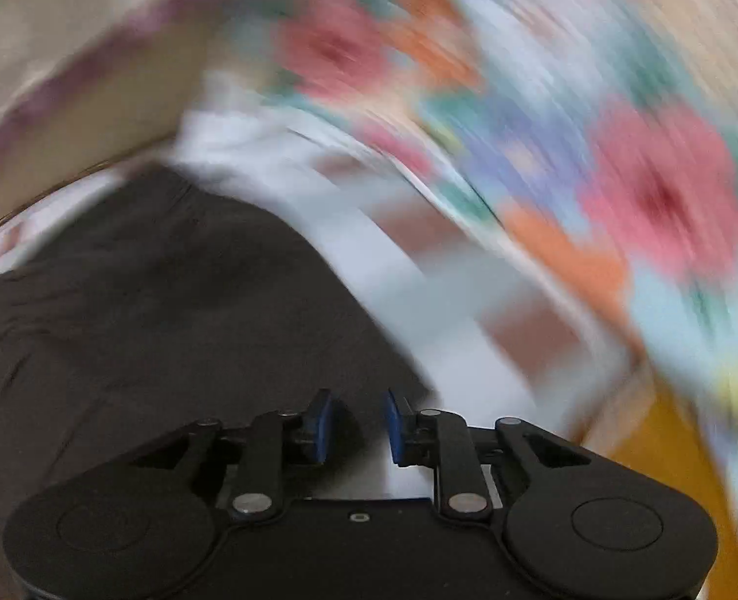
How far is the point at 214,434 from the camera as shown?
0.080m

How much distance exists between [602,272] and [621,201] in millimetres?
72

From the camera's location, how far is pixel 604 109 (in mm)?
255

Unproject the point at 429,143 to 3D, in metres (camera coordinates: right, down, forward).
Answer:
(0.070, -0.178, 0.388)

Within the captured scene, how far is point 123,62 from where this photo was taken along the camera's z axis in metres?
0.287

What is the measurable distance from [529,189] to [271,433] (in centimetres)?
34.1

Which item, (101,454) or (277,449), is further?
(101,454)

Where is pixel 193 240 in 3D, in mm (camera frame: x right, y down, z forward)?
(-145, -51, 278)

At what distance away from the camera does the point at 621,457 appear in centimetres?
18.8

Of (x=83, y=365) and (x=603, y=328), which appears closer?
(x=83, y=365)

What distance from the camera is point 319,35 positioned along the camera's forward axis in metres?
0.378

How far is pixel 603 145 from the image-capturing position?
269 mm

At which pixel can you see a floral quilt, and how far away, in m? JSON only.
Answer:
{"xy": [609, 172], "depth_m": 0.271}

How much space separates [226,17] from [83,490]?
0.472 meters

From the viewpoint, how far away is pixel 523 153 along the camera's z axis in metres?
0.338

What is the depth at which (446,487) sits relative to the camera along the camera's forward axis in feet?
0.202

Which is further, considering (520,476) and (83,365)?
(83,365)

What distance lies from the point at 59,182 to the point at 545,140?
0.594 m

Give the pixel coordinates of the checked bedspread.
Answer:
(462, 290)
